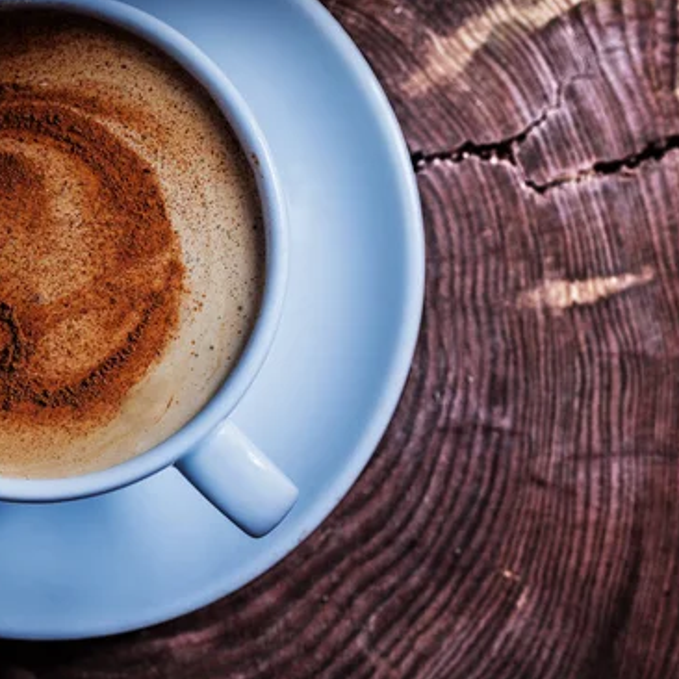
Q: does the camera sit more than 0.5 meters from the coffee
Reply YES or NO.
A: NO
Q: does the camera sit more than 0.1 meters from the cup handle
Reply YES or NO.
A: YES
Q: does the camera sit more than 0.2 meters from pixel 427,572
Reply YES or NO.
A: YES
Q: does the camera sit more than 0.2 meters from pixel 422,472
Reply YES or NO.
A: YES
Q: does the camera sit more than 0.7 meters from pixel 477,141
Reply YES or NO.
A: NO
